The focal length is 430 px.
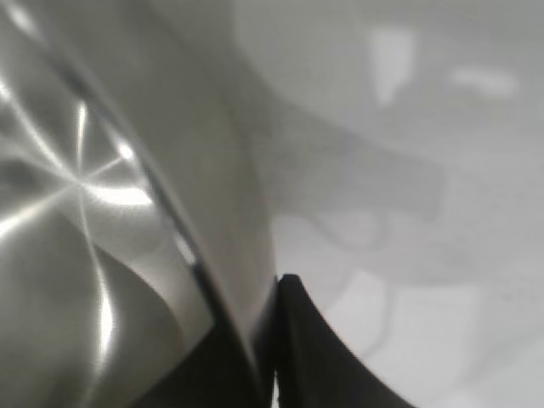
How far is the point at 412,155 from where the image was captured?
198 millimetres

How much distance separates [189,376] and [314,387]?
0.021 metres

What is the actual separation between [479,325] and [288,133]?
0.131 metres

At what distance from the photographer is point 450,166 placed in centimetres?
19.3

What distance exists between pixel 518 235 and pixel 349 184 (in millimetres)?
76

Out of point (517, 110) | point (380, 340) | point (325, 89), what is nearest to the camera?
point (517, 110)

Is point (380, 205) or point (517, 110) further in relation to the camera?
point (380, 205)

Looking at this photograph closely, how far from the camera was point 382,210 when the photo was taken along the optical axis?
21.2cm

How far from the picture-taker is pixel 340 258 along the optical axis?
22.9 cm

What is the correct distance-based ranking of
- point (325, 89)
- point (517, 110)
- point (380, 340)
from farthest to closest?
1. point (380, 340)
2. point (325, 89)
3. point (517, 110)

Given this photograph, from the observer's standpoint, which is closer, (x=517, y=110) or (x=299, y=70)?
(x=517, y=110)

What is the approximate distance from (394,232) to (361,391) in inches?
5.89

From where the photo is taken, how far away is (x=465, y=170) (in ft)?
0.628

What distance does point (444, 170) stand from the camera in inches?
7.67

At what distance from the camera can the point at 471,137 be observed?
18.6 cm

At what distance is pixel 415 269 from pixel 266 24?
138mm

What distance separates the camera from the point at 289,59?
0.205 m

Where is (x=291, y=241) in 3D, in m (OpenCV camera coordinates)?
(0.009, 0.026, 0.237)

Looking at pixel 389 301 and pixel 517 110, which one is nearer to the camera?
pixel 517 110

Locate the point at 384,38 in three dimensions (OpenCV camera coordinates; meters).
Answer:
(0.047, -0.067, 0.187)

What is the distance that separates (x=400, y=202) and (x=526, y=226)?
0.173 ft

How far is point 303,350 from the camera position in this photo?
3.31 inches

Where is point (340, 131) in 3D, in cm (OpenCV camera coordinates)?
(3.1, -3.0, 20.7)
